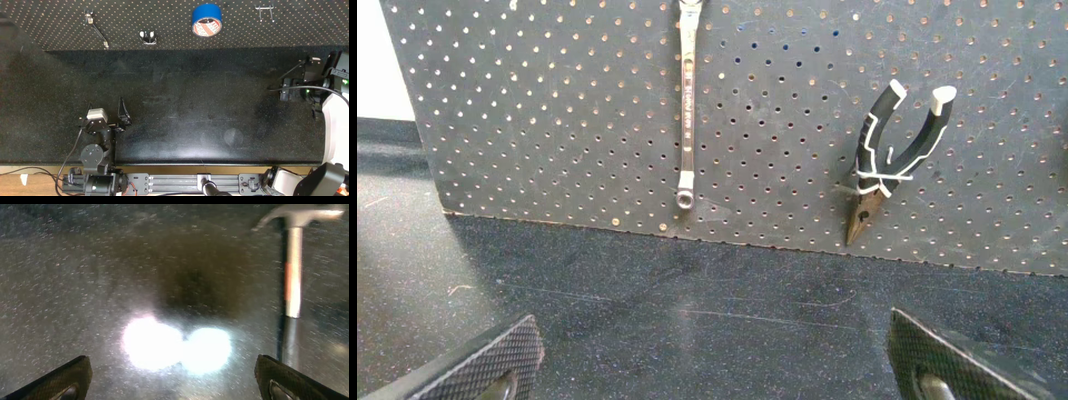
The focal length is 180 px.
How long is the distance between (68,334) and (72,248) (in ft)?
0.311

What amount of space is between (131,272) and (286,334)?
0.167 metres

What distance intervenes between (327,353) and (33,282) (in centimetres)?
31.6

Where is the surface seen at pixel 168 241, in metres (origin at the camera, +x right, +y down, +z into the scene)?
(-0.005, -0.061, 0.177)

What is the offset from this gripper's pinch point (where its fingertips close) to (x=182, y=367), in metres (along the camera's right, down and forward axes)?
(0.009, 0.037, 0.090)

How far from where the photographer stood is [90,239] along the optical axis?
7.31 inches

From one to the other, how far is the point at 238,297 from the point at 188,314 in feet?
0.172

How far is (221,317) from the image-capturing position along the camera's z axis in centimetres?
18.0

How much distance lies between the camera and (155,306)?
0.186 meters

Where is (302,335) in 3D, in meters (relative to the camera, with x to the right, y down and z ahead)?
(0.125, 0.030, 0.172)

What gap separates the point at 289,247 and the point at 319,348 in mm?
102

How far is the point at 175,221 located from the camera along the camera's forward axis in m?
0.174

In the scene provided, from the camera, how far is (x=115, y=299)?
0.190 meters

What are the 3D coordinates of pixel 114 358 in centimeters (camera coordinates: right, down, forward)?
(-6.5, 6.1, 19.8)

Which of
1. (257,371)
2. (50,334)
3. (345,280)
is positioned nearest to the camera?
(257,371)

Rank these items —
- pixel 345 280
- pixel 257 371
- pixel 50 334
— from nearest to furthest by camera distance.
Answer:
pixel 257 371, pixel 345 280, pixel 50 334

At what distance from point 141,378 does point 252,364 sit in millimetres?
118

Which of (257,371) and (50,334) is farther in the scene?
(50,334)

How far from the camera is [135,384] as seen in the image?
198mm

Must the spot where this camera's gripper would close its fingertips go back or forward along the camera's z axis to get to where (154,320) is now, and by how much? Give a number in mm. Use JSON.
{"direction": "forward", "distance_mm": 88}

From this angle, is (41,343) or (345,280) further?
(41,343)

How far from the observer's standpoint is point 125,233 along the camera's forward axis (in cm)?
18.1

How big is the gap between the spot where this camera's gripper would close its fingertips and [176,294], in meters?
0.092

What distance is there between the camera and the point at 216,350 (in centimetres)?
18.4

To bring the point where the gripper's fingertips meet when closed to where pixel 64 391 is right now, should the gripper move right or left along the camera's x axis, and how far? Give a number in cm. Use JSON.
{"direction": "left", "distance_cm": 4.6}

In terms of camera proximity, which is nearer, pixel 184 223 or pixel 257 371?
pixel 257 371

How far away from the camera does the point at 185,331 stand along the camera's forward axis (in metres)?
0.185
